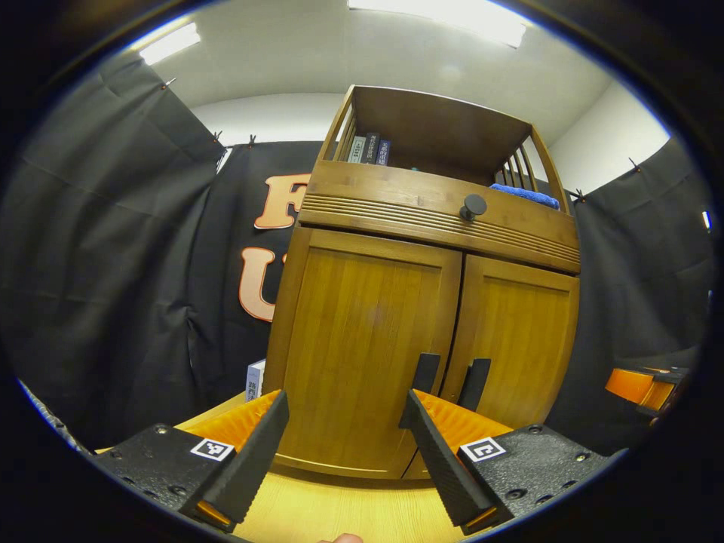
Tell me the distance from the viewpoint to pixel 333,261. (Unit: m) 0.372 metres.
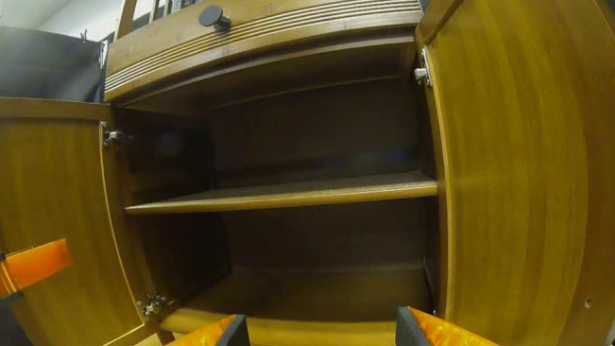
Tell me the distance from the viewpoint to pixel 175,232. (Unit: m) 0.219 metres.
